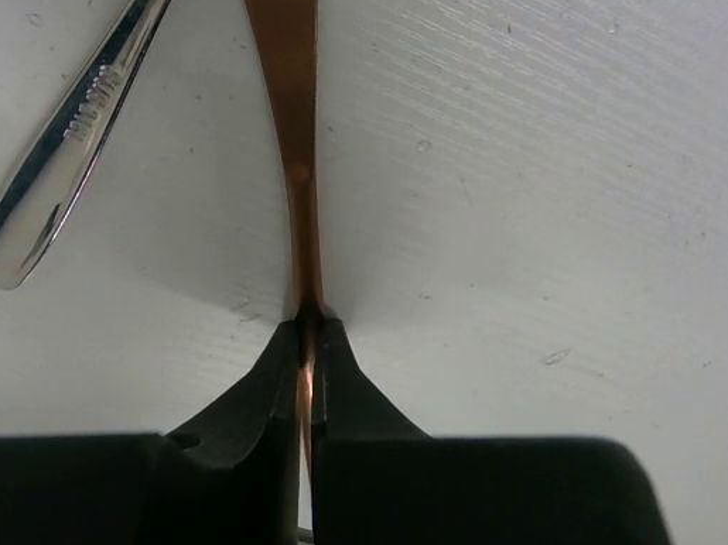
Out of the point at [628, 160] and the point at [419, 414], which is closer in?
the point at [628, 160]
Camera distance of the point at [246, 158]? (in cm) Roughly is fine.
12 centimetres
Please report the distance between the lens and the point at [638, 216]. (in cm) Roughly is fine.
13 centimetres
how much deeper in the frame is the point at [553, 398] than the point at [400, 89]
(in cm) Roughly is fine.
6 centimetres
I want to know how far the point at [190, 250] is from the camera. (in cm) Roughly is fine.
13 centimetres
